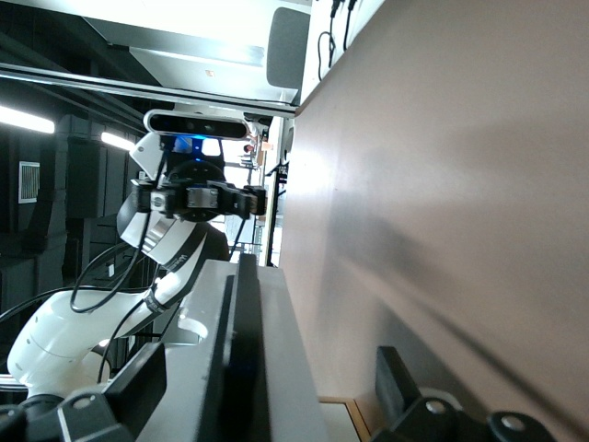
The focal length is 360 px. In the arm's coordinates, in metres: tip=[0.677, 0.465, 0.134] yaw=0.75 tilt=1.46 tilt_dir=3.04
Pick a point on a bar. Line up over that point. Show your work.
Bar: at (246, 354)
Spot straight below the gripper: (273, 352)
Offset right in the image ≈ 0.011 m (measured in the arm's xy plane; from this camera angle, the point appears left of the landing spot)
Offset up in the image ≈ -0.006 m
Image right, in the arm's axes = (cos(yaw), sin(yaw)) = (cos(0.75), sin(0.75)) = (0.732, 0.682)
Image up, in the arm's axes = (-sin(yaw), cos(yaw)) = (-0.682, 0.732)
Move = offset right × image right + offset up × image up = 0.011 × (0.732, 0.682) + (-0.006) × (-0.682, 0.732) = (0.012, 0.003) m
Target = tip + move = (0.677, 0.465) + (0.012, 0.003) = (0.689, 0.468) m
Length of the move = √(0.012² + 0.003²) = 0.012 m
Already lined up (within 0.02 m)? 0.012 < 0.02, so yes
